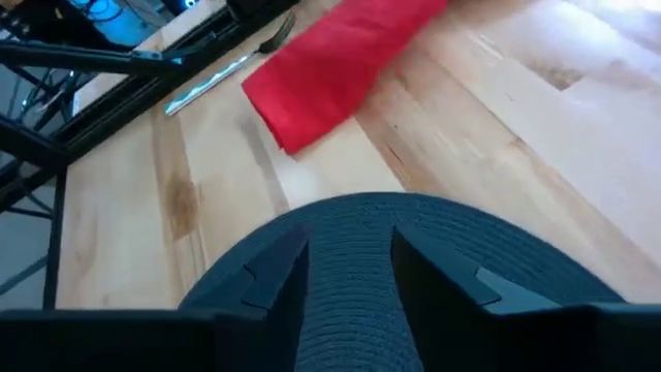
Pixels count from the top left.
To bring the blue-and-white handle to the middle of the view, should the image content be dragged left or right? right
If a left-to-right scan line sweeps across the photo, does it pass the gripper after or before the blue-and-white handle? after
